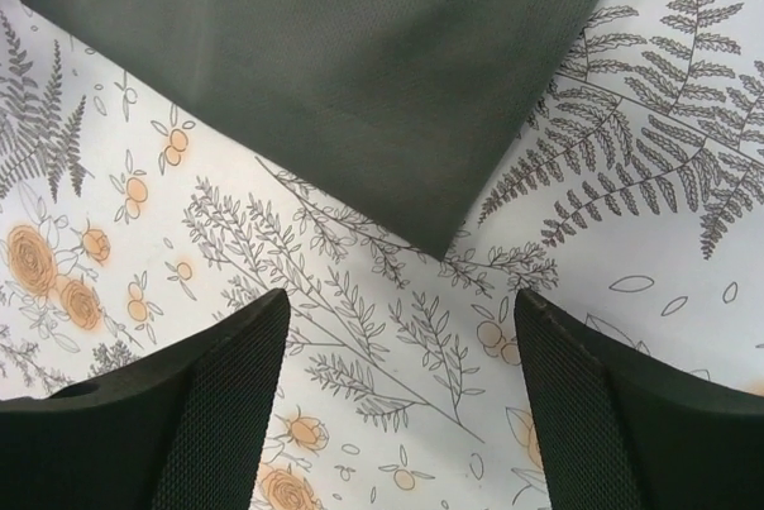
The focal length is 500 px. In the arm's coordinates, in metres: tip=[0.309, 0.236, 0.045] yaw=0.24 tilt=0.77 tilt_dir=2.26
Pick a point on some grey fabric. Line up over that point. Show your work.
Grey fabric: at (381, 60)
Spot straight below the gripper: (434, 275)
Offset right in the picture: about -0.019 m
Offset up in the picture: about 0.074 m
Picture right, in the arm's axes = (cos(yaw), sin(yaw)) = (cos(0.24), sin(0.24)) = (0.971, 0.238)
Picture up, in the arm's axes = (-sin(yaw), cos(yaw)) = (-0.238, 0.971)
Move = offset right * picture right + offset up * picture up = -0.019 * (0.971, 0.238) + 0.074 * (-0.238, 0.971) = (-0.036, 0.067) m
Goal = tip + move = (0.309, 0.236) + (-0.036, 0.067) = (0.273, 0.303) m
Length of the move = sqrt((-0.036)^2 + 0.067^2) = 0.076 m
Lined up before moving (within 0.02 m)? 0.076 >= 0.02, so no
